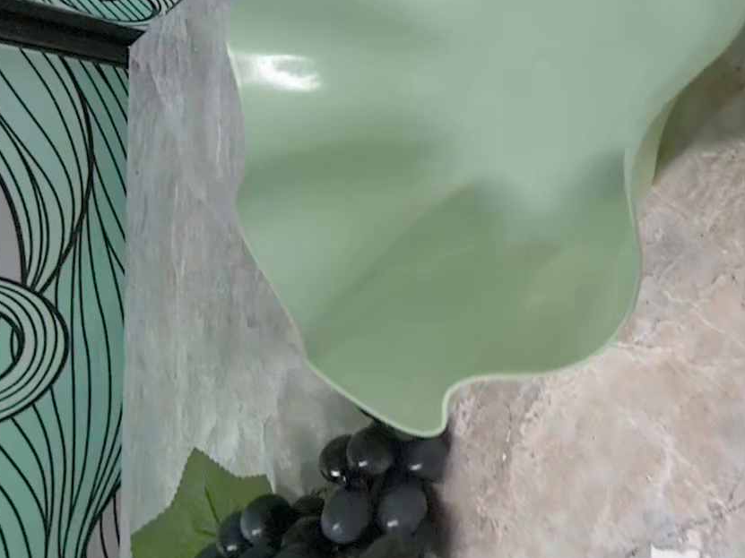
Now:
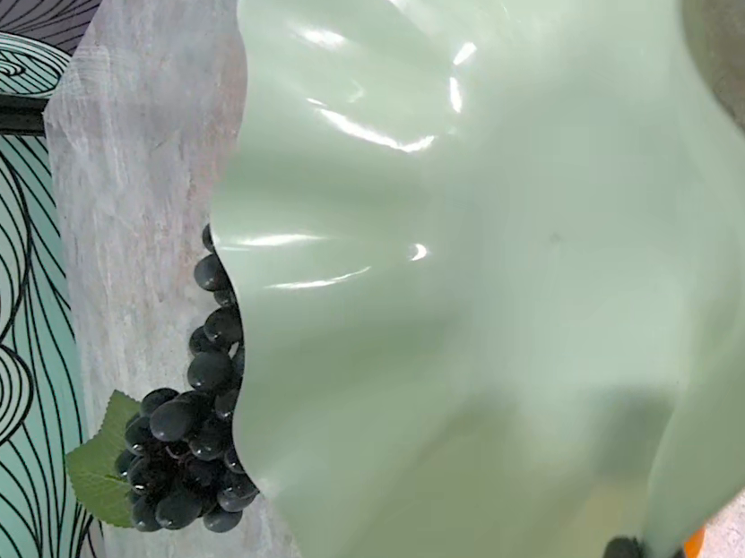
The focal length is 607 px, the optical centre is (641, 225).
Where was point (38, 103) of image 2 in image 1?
[126, 34]
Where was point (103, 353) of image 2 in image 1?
[157, 342]
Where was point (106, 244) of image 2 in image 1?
[185, 227]
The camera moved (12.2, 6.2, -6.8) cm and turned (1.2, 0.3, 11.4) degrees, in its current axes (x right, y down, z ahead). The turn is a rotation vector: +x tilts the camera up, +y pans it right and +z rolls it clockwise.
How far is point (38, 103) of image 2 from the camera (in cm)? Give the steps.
Match in image 1: (126, 34)
Lens distortion: small, but non-square pixels can throw off triangulation
Depth by eye ≈ 63.0 cm
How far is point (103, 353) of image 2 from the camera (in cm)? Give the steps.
Match in image 1: (157, 342)
Lens distortion: small, but non-square pixels can throw off triangulation
Depth by eye ≈ 52.8 cm
